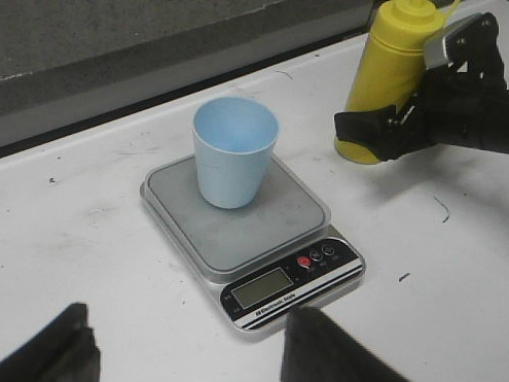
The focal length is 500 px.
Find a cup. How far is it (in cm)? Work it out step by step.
Position in the image: (234, 129)
Edge pixels: (235, 97), (235, 207)
Size in the image = 207 - 97 = 110 px
True size ≈ 10.0 cm
Distance from the camera = focal length · true size / size in the image = 500 · 10.0 / 110 = 45.5 cm
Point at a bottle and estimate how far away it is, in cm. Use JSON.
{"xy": [391, 71], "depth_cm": 46.9}
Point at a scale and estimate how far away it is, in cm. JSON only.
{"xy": [269, 256], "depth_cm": 45.4}
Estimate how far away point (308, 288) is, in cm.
44.5
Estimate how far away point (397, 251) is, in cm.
50.2
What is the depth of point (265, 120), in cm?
44.7
